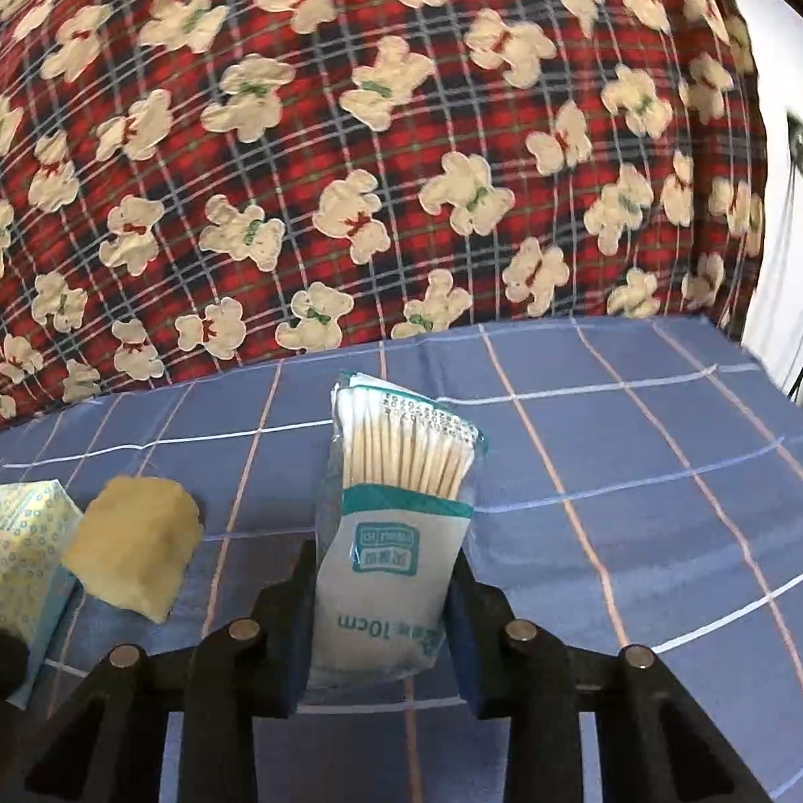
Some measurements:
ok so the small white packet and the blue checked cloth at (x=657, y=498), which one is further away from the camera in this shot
The blue checked cloth.

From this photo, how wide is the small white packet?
~4.1 centimeters.

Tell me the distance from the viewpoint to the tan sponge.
~15.6 centimeters.

